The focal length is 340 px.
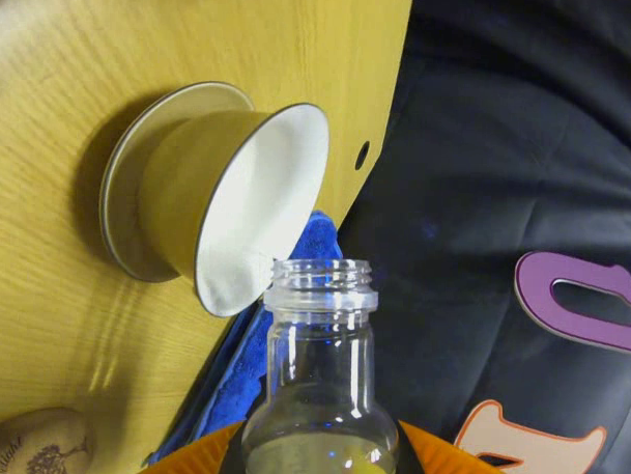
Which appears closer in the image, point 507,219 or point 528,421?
point 528,421

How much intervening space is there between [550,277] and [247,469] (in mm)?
590

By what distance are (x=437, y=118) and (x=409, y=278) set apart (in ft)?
1.27

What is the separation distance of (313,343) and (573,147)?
736 mm

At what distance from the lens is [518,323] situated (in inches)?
18.48

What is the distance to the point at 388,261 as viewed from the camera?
59.6 centimetres

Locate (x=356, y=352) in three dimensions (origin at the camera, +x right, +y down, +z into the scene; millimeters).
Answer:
(14, 45, 105)

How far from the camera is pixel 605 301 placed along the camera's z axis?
0.42 meters

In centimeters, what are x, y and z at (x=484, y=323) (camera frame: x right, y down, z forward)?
(28.7, 15.8, 48.5)

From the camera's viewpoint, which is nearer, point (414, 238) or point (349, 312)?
point (349, 312)

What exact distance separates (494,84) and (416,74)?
18.0 cm

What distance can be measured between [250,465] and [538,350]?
0.54m

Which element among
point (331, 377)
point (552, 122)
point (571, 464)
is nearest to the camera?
point (331, 377)

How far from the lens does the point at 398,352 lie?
1.621 feet

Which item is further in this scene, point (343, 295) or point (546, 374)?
point (546, 374)

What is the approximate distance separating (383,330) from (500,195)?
0.38m

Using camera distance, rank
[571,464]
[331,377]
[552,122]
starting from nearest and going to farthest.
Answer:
[331,377]
[571,464]
[552,122]

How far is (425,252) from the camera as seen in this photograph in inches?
23.32

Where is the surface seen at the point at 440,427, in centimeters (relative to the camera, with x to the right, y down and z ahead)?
(19.9, 33.4, 40.6)

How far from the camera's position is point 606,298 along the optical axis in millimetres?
427

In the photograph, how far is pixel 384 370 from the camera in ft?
1.58

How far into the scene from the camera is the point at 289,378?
10.4cm

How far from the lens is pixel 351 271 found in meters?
0.11
